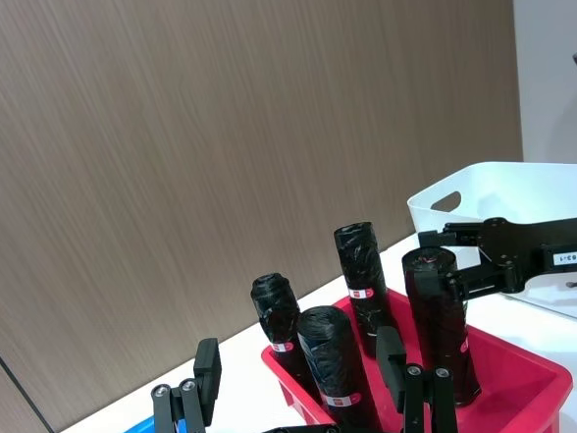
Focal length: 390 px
If I drew a straight line from the point at (75, 131) to the point at (145, 400), how long would it be? I need it in meters. A rough figure will do.
=> 0.37 meters
Depth to the point at (75, 131), please. I need it in meters. A rough figure will do.
=> 0.46 meters
I'm trying to figure out if the point at (255, 417) or the point at (422, 318) is closer to the camera. Which?
=> the point at (422, 318)
How far does the point at (145, 400) lie from the point of view of this shot? I need it in meters. A rough figure will do.
=> 0.53 meters
What is the distance between the camera and the point at (437, 185)? I need it in meters. A rough figure will do.
=> 0.63 meters
how far is the point at (524, 376) from the point at (437, 185) in real life
I need it in meters. A rough figure will do.
=> 0.35 meters
How far does the camera sit from the point at (517, 205)? I need it in meters. A rough figure will do.
=> 0.65 meters
what is distance of the point at (524, 376) to the camera
I need it in meters. A rough figure will do.
=> 0.34 meters
